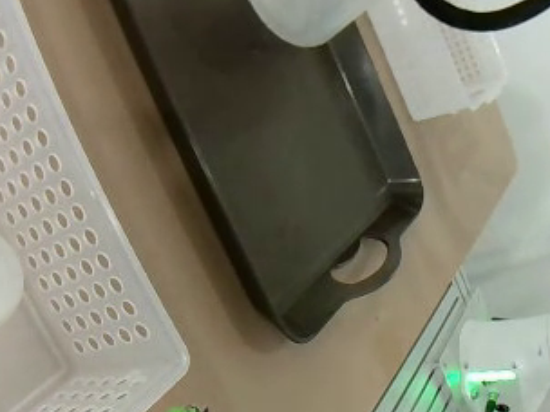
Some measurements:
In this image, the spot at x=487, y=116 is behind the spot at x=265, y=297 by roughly 21.2in.
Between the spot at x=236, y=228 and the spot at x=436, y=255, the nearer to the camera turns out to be the spot at x=236, y=228.
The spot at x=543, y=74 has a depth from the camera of 63.7in.
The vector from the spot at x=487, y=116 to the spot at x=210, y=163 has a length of 25.4in.
